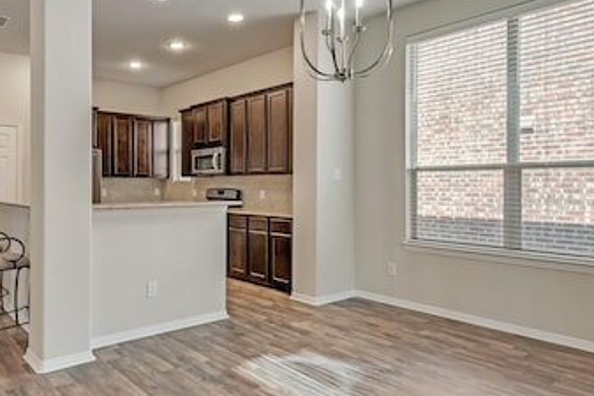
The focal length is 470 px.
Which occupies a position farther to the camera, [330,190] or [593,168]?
[330,190]

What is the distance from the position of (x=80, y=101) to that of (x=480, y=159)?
133 inches

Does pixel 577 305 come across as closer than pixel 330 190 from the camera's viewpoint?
Yes

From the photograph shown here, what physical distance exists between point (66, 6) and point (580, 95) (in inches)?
148

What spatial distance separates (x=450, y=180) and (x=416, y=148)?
45 centimetres

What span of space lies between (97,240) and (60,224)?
0.49 metres

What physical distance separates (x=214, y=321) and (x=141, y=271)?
0.85 m

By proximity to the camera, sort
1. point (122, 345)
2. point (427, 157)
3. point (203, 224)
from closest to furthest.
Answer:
point (122, 345)
point (203, 224)
point (427, 157)

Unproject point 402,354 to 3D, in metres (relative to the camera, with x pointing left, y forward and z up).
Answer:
(-0.71, 3.60, -1.11)

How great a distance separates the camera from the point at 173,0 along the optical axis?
4319 millimetres

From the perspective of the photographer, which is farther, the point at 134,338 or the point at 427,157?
the point at 427,157

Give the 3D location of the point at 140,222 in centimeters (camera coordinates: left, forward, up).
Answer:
(126, 360, -20)

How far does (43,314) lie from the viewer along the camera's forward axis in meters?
2.84

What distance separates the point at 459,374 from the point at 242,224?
3157mm

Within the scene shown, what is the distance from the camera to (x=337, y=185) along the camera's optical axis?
5.04 meters

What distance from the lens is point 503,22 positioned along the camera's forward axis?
4.28 metres

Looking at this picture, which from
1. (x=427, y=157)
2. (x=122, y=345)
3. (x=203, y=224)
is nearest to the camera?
(x=122, y=345)

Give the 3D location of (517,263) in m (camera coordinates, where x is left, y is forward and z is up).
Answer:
(-1.72, 4.21, -0.52)

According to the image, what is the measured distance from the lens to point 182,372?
3.00m

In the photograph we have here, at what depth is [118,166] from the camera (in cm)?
686

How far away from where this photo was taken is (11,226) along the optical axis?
13.6ft

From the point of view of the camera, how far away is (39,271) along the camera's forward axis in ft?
9.38

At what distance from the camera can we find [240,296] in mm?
5049
